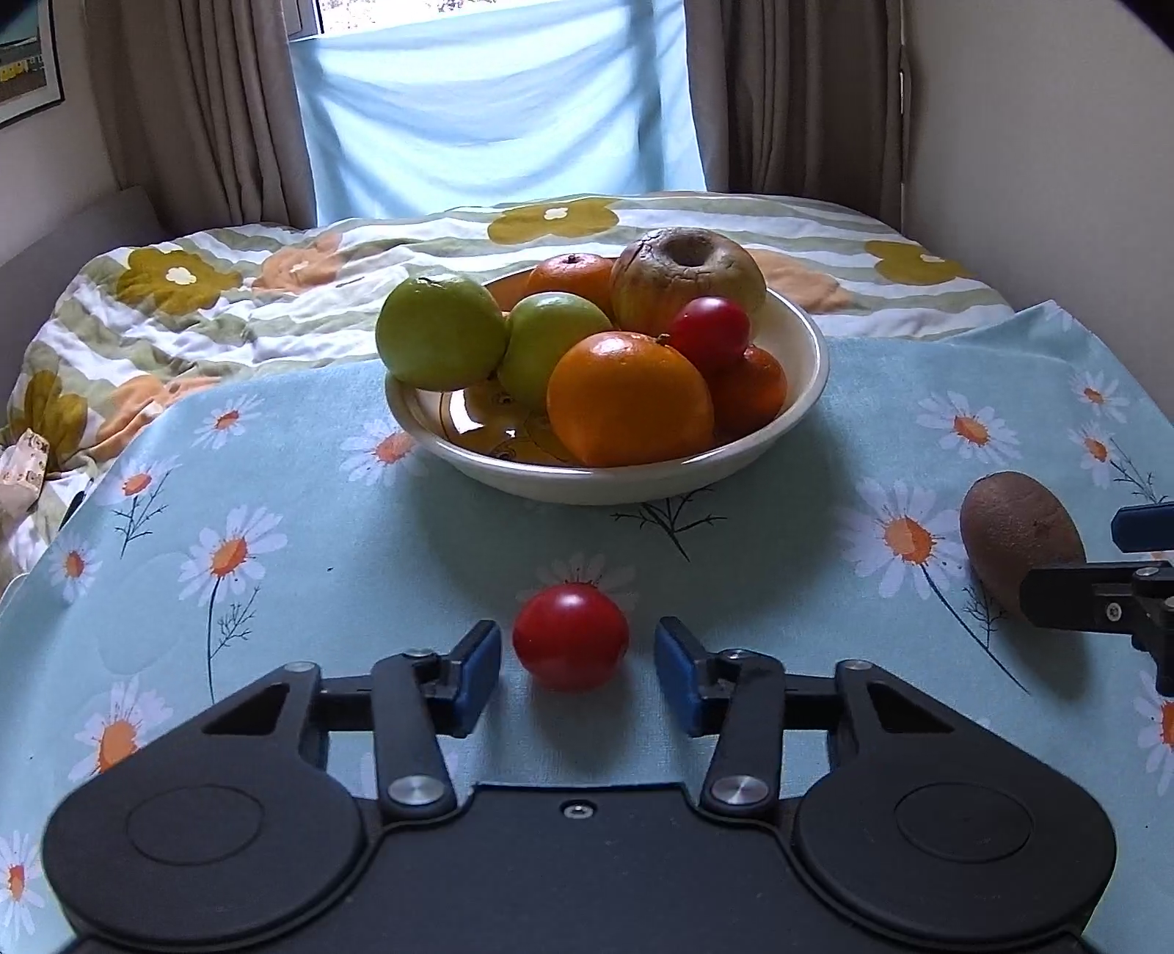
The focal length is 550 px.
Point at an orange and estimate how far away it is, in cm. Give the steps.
Location: (625, 398)
Endpoints: (548, 404), (707, 390)
Span in pixels = sqrt((707 - 548)**2 + (404 - 390)**2) = 160 px
Physical span ~ 5.4 cm
Depth = focal length * physical span / span in pixels = 550 * 5.4 / 160 = 18.6 cm
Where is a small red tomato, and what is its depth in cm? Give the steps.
Location: (569, 630)
Endpoints: (531, 598), (611, 677)
Span in pixels = sqrt((611 - 531)**2 + (677 - 598)**2) = 112 px
Physical span ~ 3.1 cm
Depth = focal length * physical span / span in pixels = 550 * 3.1 / 112 = 15.2 cm
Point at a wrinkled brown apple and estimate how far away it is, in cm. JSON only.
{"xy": [666, 269], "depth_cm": 21.5}
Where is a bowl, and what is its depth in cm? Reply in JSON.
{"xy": [475, 428], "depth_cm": 23.5}
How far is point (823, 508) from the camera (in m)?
0.198
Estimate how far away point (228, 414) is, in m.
0.298
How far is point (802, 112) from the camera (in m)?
1.029
